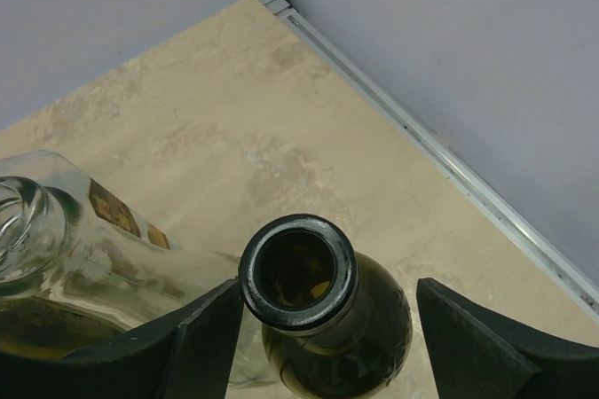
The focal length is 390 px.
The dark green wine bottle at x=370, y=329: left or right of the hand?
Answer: right
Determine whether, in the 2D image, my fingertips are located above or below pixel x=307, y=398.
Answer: above
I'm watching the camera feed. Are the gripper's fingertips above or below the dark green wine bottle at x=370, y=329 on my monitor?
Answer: above
